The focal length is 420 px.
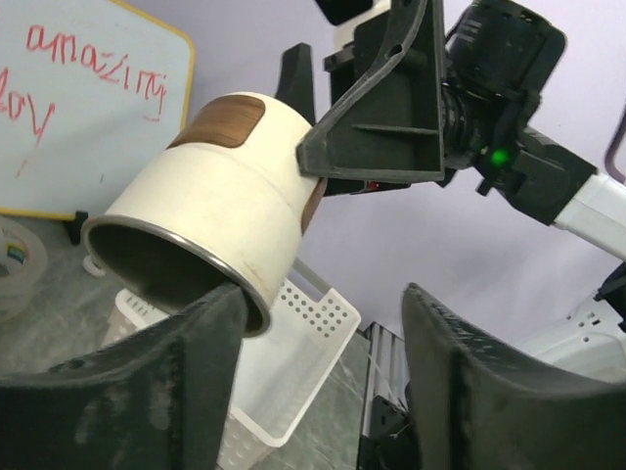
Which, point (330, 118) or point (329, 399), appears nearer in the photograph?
point (330, 118)

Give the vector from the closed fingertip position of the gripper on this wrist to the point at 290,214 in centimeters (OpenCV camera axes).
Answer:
(-1.3, -2.6, 2.0)

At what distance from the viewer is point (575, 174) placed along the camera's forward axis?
313mm

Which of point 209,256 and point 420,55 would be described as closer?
point 209,256

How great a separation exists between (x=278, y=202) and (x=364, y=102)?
2.78 inches

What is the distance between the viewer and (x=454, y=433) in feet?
0.248

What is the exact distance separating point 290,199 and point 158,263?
66mm

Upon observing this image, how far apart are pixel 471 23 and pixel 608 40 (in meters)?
0.434

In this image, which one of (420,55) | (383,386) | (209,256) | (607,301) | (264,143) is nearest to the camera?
(209,256)

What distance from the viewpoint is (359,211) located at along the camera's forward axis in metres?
0.731

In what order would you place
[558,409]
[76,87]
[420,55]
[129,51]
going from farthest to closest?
[129,51], [76,87], [420,55], [558,409]

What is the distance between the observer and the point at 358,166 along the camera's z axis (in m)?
0.193

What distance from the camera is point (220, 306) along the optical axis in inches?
4.60

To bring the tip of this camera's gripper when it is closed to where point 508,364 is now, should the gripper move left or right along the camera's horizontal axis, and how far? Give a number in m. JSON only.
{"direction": "right", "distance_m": 0.032}

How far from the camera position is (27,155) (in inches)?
19.39

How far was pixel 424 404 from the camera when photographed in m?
0.102

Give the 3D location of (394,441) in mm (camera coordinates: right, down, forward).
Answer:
(105, 264, 531)

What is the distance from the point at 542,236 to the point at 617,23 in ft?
1.073

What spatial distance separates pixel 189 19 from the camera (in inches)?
26.41

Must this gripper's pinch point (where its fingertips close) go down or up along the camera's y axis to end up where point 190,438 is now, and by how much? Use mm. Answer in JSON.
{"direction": "down", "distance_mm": 26}

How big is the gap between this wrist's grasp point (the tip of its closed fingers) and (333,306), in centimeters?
50.2

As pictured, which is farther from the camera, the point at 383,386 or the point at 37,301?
the point at 383,386

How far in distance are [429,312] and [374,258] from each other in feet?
2.169

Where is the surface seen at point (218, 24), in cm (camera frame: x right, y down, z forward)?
(-14.6, -32.6, 66.6)

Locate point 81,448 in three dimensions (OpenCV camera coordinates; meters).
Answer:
(-0.032, 0.029, 0.059)

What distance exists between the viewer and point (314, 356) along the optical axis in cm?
60.5

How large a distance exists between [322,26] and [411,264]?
0.420 metres
